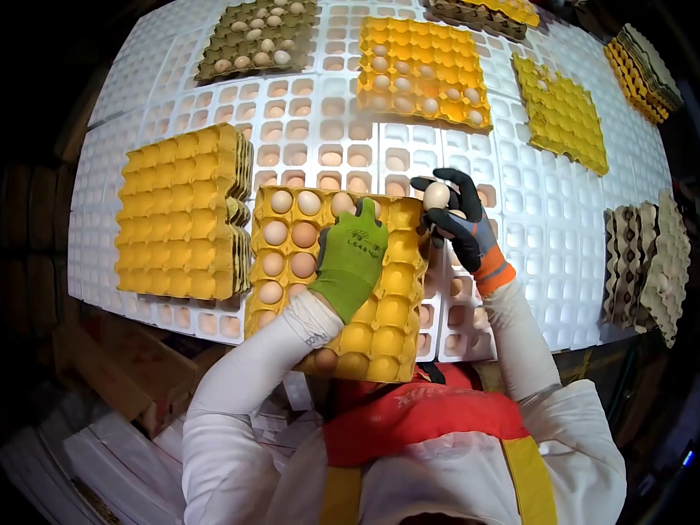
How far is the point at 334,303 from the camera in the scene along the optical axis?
29.0 cm

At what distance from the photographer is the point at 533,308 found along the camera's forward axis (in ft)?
1.565

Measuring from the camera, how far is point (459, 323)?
1.700ft

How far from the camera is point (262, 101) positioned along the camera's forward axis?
489 millimetres

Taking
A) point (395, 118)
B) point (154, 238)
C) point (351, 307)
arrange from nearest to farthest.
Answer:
point (351, 307) < point (154, 238) < point (395, 118)

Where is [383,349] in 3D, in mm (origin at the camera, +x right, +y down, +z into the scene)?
(55, 141, 417)

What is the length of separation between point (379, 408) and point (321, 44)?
722 millimetres

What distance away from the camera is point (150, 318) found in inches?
19.95

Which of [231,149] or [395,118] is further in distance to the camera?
[395,118]

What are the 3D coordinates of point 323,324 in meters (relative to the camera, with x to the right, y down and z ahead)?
(-0.028, 0.067, 0.283)

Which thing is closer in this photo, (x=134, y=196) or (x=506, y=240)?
(x=134, y=196)

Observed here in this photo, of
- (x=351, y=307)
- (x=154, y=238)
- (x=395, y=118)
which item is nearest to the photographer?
(x=351, y=307)

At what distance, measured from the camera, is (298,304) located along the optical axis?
0.939 feet

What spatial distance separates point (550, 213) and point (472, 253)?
0.368m

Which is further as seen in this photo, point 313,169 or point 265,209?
point 313,169

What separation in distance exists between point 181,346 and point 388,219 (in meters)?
1.252

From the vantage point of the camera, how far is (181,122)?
1.659 feet

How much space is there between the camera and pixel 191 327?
0.501m

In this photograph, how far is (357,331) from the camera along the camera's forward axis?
43.6 cm

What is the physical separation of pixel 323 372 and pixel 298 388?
3.575ft

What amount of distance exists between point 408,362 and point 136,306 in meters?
0.641

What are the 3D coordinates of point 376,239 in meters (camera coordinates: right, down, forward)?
(0.031, -0.027, 0.317)

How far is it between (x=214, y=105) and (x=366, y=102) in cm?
35.4
